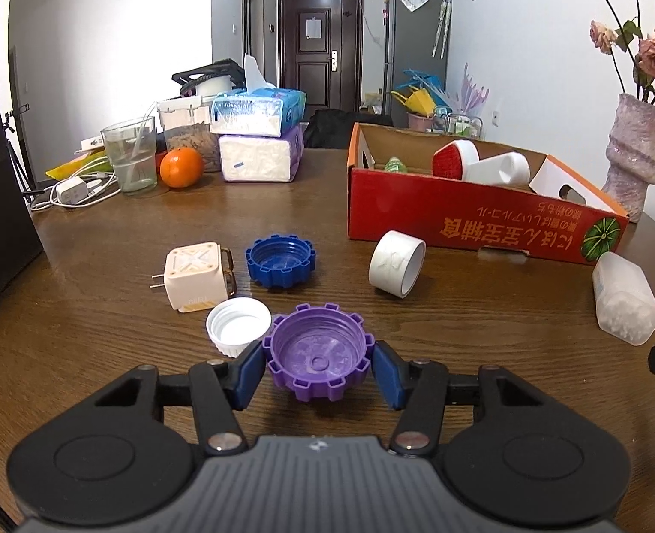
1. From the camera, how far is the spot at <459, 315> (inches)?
8.8
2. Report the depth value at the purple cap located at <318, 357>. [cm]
15.2
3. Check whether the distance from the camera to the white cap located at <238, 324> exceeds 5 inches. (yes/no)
yes
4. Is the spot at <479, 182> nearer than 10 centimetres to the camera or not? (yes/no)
no
